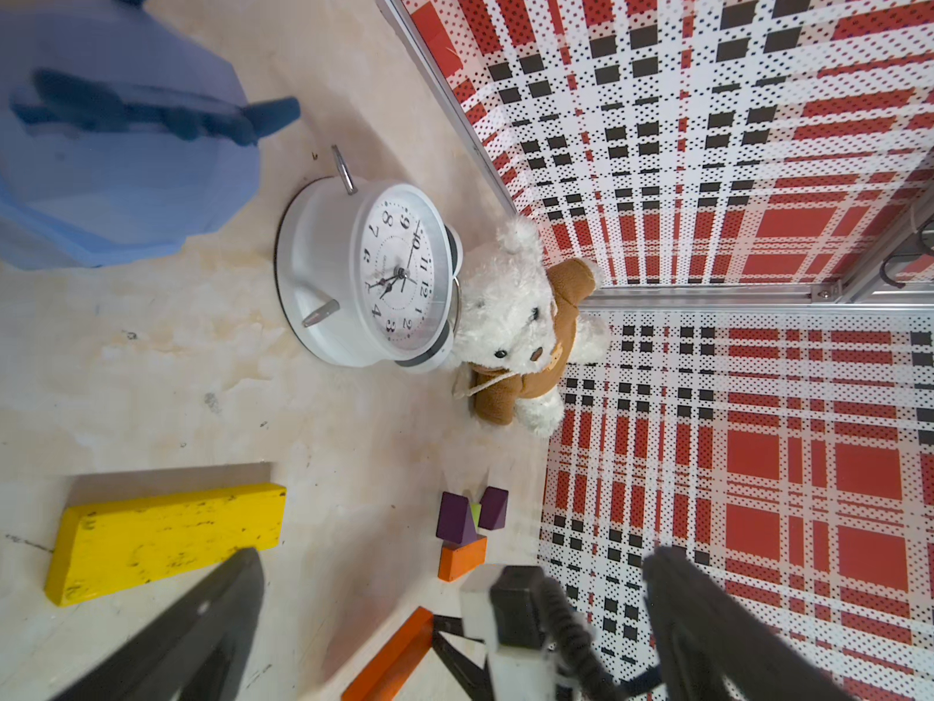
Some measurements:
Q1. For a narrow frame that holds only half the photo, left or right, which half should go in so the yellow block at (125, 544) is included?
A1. left

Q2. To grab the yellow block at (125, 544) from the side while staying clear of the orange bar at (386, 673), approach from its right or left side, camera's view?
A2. left

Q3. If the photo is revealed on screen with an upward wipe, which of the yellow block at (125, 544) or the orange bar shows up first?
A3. the orange bar

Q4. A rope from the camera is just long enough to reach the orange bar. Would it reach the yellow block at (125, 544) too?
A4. yes

